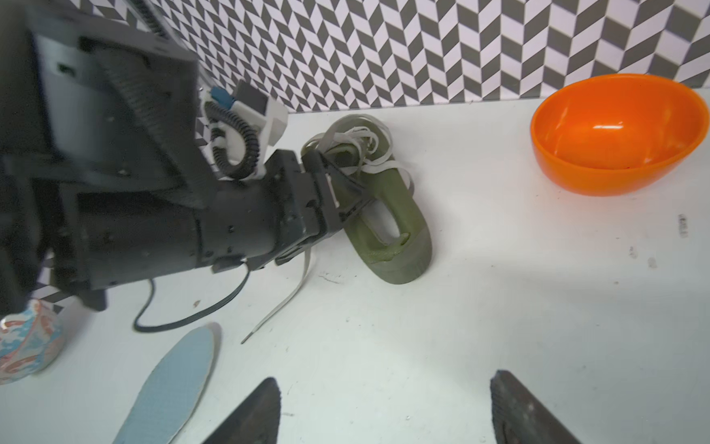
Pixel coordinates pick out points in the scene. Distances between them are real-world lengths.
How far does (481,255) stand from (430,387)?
117 millimetres

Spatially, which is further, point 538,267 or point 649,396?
point 538,267

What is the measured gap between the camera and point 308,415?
0.227 meters

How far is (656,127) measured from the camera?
0.247 m

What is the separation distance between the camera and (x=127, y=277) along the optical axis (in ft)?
0.485

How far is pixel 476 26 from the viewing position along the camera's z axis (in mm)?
336

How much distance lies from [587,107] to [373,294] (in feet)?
0.913

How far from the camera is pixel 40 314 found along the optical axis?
1.260ft

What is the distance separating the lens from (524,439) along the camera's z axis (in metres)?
0.071

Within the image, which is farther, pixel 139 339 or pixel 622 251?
pixel 139 339

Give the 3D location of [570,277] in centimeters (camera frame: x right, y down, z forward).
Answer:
(17.3, 4.2, 21.7)

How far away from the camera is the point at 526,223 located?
0.254m

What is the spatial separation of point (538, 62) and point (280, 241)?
359 millimetres

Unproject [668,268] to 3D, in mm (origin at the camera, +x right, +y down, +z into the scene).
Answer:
(232, 32, 198)

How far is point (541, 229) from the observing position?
246mm

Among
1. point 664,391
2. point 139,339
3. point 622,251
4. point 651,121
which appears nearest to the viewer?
point 664,391

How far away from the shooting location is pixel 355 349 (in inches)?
9.60

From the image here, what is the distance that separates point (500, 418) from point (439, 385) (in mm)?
139

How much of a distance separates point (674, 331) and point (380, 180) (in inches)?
9.84

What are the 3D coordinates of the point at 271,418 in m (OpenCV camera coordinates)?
(-0.026, 0.058, 0.084)

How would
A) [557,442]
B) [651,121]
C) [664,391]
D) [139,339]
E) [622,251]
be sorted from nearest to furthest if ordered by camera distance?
1. [557,442]
2. [664,391]
3. [622,251]
4. [651,121]
5. [139,339]

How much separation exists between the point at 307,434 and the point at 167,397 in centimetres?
16.9
